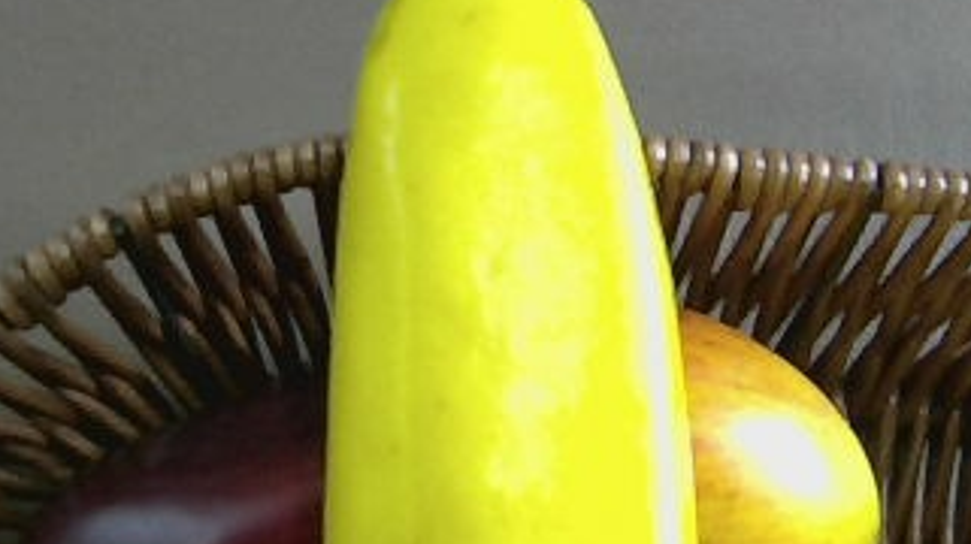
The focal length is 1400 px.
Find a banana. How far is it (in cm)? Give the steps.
Pixel: (506, 536)
Opposite edges: (329, 414), (683, 396)
Size in the image = √((683 − 329)² + (414 − 396)²) = 354 px
Real size ≈ 3.8 cm
Distance from the camera = focal length × real size ÷ size in the image = 1400 × 3.8 ÷ 354 = 15.0 cm
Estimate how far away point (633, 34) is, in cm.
24.6
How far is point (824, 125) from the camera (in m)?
0.247
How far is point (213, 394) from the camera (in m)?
0.220
